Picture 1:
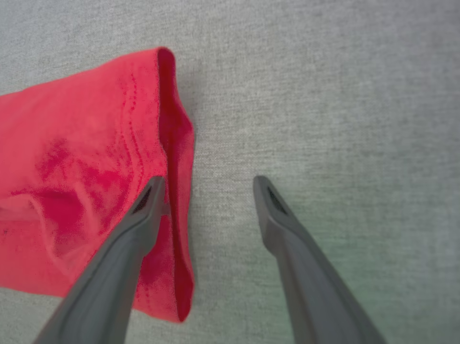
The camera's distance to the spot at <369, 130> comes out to 10.3 centimeters.
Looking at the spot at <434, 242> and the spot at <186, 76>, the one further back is the spot at <186, 76>.
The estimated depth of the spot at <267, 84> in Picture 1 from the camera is 11.3 centimeters.
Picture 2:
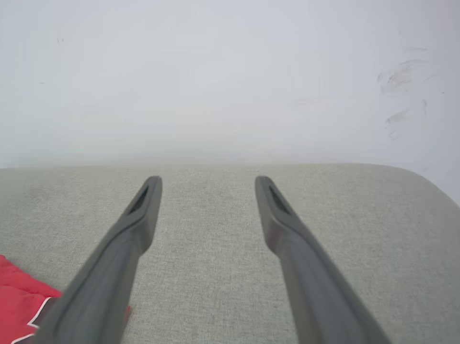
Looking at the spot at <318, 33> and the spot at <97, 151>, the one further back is the spot at <97, 151>.
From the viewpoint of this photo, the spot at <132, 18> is 46.3 centimeters away.
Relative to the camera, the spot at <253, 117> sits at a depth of 57.0 centimeters.
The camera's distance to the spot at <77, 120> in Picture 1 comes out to 10.4 centimeters.
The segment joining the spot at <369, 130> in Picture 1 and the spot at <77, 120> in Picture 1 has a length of 13.1 centimeters.
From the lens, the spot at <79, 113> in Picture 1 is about 10.4 centimeters away.
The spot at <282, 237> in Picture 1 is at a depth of 7.8 centimeters.
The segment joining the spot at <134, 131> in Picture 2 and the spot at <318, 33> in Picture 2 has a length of 48.1 centimeters.
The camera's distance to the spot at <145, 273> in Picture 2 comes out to 25.9 centimeters.
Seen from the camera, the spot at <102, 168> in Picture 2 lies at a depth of 47.6 centimeters.
